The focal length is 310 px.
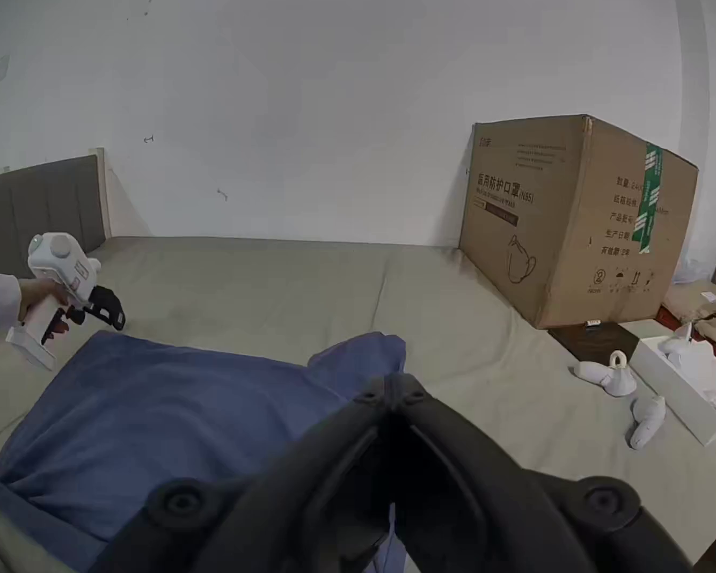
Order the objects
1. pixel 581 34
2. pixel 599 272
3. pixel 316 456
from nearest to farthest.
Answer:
pixel 316 456
pixel 599 272
pixel 581 34

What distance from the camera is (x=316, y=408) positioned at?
419mm

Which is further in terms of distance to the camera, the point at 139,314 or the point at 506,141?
the point at 506,141

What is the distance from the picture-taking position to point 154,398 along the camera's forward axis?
38.9 cm

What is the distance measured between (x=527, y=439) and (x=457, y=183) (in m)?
0.957

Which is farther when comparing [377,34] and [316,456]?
[377,34]

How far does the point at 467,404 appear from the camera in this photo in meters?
0.433

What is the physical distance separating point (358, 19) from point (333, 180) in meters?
0.609

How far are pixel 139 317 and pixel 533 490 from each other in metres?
0.734

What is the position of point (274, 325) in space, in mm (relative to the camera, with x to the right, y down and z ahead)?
(-170, 80, 605)

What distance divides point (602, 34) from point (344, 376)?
5.654 feet

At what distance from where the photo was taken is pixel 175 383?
42.5cm

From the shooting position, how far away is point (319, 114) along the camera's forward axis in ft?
3.105

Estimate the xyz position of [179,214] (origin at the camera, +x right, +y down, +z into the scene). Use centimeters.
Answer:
(-71.7, -26.6, 106.8)

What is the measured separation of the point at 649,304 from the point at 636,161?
0.458 meters

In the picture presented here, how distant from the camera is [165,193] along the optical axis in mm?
1028

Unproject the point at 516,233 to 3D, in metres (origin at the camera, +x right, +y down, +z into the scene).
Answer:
(0.428, -0.137, 0.740)

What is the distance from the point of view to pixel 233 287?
73.8cm

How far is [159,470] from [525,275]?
2.704 feet

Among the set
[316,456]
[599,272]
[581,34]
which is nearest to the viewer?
[316,456]

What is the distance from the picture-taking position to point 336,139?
990mm

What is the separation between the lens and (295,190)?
41.84 inches
